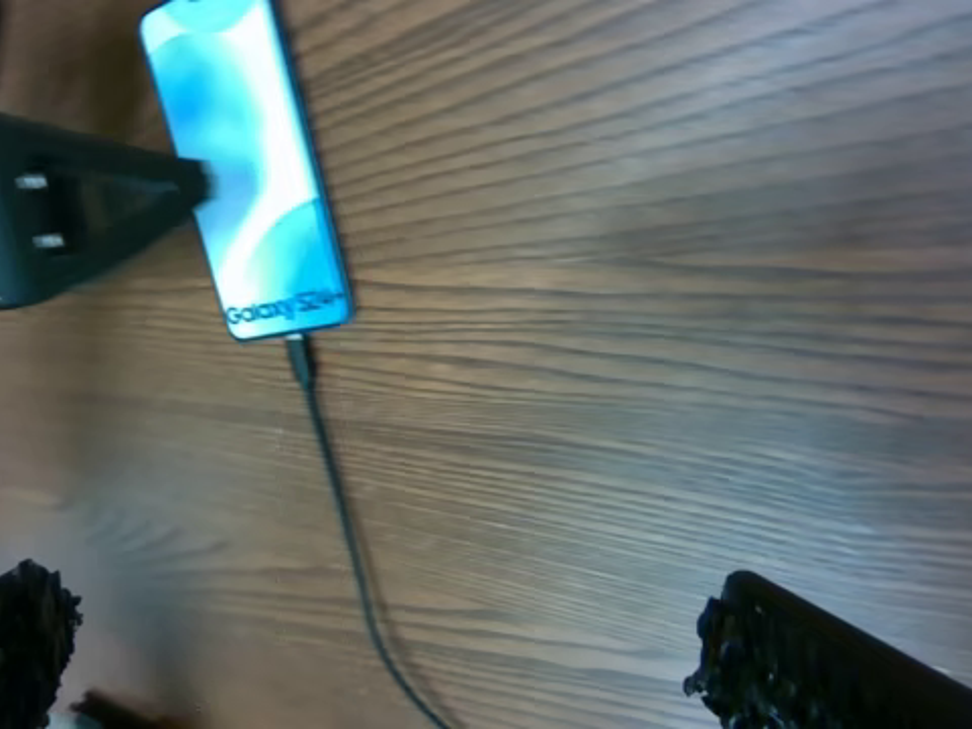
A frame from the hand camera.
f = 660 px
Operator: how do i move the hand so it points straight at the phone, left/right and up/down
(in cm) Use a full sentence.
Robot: To face the phone head-on, the hand should translate 8.2 centimetres to the left and 8.1 centimetres up.
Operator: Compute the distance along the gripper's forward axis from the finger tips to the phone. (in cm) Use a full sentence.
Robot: In the pointing direction, the distance still to close between the jaws and the phone is 24.2 centimetres.
